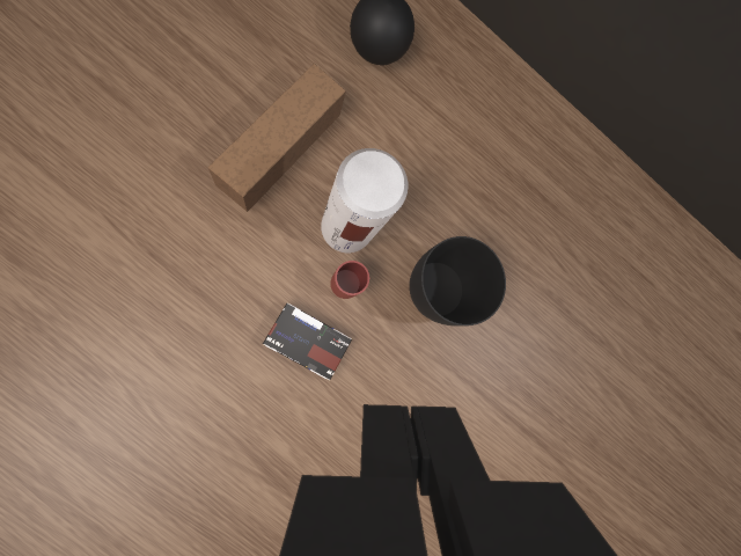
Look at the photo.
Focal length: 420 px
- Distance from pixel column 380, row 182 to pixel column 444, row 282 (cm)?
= 17
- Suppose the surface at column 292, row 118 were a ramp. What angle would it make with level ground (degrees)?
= 0
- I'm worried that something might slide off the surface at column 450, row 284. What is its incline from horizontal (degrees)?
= 0
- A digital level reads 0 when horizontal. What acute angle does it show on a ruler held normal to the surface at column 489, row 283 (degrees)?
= 5
